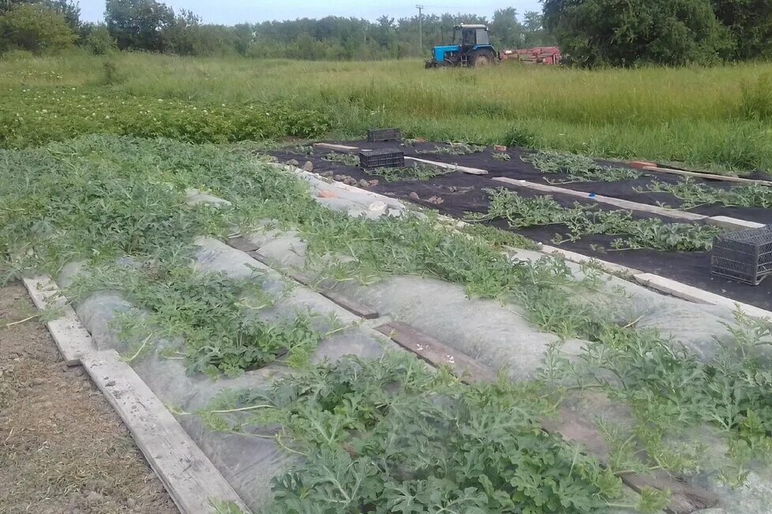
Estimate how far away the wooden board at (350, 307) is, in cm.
408.2
